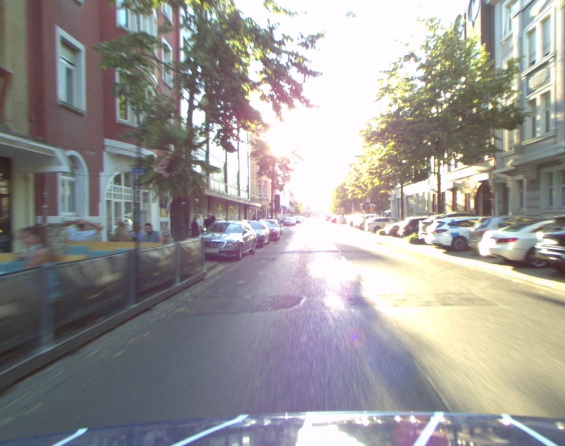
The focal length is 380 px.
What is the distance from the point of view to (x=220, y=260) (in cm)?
1491

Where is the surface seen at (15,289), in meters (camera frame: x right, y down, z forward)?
(-2.93, 0.74, 4.46)

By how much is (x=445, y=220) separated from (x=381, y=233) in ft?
45.6

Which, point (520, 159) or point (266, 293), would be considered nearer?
point (266, 293)

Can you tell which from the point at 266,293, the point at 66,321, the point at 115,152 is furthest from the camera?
the point at 115,152

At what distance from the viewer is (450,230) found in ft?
51.8

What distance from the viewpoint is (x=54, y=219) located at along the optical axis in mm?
11655

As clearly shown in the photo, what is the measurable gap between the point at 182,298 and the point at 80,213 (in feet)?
22.7

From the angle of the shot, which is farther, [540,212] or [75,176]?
[540,212]

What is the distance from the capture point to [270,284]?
963 centimetres

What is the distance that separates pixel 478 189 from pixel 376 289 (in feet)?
73.6

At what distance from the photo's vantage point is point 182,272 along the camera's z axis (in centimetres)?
844

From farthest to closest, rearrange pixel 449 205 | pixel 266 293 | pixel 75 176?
pixel 449 205 → pixel 75 176 → pixel 266 293

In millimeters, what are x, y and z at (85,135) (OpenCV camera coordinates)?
(-6470, -2894, 13200)

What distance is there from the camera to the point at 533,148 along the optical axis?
1858 cm

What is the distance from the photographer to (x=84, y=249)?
24.8ft

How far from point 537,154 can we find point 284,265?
47.5 feet

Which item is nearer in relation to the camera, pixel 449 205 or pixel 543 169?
pixel 543 169

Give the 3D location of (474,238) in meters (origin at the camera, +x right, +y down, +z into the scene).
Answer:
(7.20, 0.57, 13.62)

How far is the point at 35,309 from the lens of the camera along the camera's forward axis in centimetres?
399

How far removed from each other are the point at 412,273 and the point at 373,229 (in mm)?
25268

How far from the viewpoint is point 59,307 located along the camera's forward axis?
4.37 metres

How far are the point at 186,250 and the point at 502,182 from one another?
70.8ft
